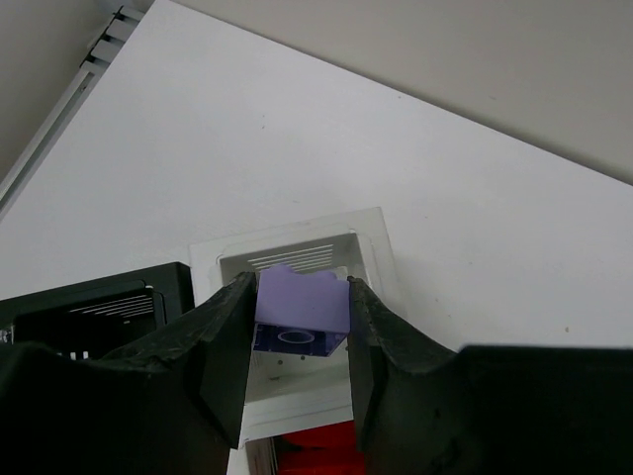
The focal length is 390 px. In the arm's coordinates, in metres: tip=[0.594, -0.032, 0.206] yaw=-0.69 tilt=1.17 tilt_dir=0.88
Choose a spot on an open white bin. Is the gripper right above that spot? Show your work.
Open white bin: pixel (367, 236)
Going straight down, the gripper lands at: (300, 284)
Offset right in the image: about 0.033 m
Offset up in the image: about 0.037 m
Image right, in the arm's axes = (cos(yaw), sin(yaw)) = (cos(-0.69), sin(-0.69)) = (0.771, -0.637)
Image up, in the arm's axes = (-sin(yaw), cos(yaw)) = (0.637, 0.771)
Move = offset right * image right + offset up * image up = 0.033 * (0.771, -0.637) + 0.037 * (0.637, 0.771) = (0.049, 0.008) m
New position = tip + move = (0.594, -0.032) + (0.049, 0.008) = (0.643, -0.024) m
Distance to move = sqrt(0.049^2 + 0.008^2) = 0.050 m
Lined up (within 0.02 m)? 0.050 >= 0.02, so no
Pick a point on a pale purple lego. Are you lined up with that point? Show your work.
Pale purple lego: pixel (297, 305)
Going straight down, the gripper lands at: (300, 284)
Offset right in the image: about 0.000 m
Offset up in the image: about -0.011 m
Image right, in the arm's axes = (cos(yaw), sin(yaw)) = (cos(-0.69), sin(-0.69)) = (0.771, -0.637)
Image up, in the arm's axes = (-sin(yaw), cos(yaw)) = (0.637, 0.771)
Move = offset right * image right + offset up * image up = 0.000 * (0.771, -0.637) + (-0.011) * (0.637, 0.771) = (-0.007, -0.008) m
New position = tip + move = (0.594, -0.032) + (-0.007, -0.008) = (0.587, -0.040) m
Distance to move = sqrt((-0.007)^2 + (-0.008)^2) = 0.011 m
Lined up (within 0.02 m)? 0.011 < 0.02, so yes
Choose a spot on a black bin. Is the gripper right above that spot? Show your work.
Black bin: pixel (94, 302)
Going straight down, the gripper lands at: (300, 284)
Offset right in the image: about -0.114 m
Offset up in the image: about 0.000 m
Image right, in the arm's axes = (cos(yaw), sin(yaw)) = (cos(-0.69), sin(-0.69)) = (0.771, -0.637)
Image up, in the arm's axes = (-sin(yaw), cos(yaw)) = (0.637, 0.771)
Move = offset right * image right + offset up * image up = -0.114 * (0.771, -0.637) + 0.000 * (0.637, 0.771) = (-0.088, 0.073) m
New position = tip + move = (0.594, -0.032) + (-0.088, 0.073) = (0.506, 0.041) m
Distance to move = sqrt((-0.088)^2 + 0.073^2) = 0.114 m
Lined up (within 0.02 m)? 0.114 >= 0.02, so no
